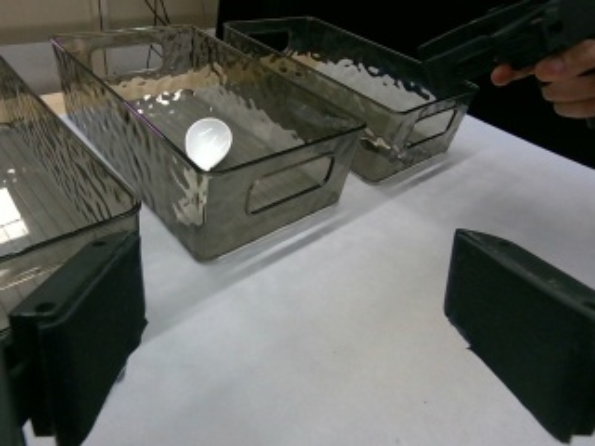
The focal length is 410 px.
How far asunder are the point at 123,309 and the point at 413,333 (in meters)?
0.229

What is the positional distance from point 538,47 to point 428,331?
0.660 feet

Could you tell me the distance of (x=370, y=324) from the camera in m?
0.268

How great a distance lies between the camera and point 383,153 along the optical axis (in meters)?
0.379

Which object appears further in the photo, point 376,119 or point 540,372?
point 376,119

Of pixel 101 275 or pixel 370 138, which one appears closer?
pixel 101 275

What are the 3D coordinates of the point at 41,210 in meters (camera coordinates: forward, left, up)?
(0.281, 0.188, 0.009)

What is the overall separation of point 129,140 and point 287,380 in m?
0.204

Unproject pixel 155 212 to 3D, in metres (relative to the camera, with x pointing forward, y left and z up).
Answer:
(0.302, 0.109, 0.008)

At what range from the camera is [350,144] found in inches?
12.42

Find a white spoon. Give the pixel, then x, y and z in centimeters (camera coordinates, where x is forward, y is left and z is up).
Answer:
(209,142), at (36.7, 8.2, 7.5)

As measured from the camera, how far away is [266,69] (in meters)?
0.379

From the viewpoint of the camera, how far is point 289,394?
0.219m

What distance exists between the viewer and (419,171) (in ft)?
1.433

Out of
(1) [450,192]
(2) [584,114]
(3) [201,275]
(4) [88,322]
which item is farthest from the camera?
(1) [450,192]

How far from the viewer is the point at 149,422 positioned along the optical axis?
0.630ft

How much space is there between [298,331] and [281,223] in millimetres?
95

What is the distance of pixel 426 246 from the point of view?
343 mm
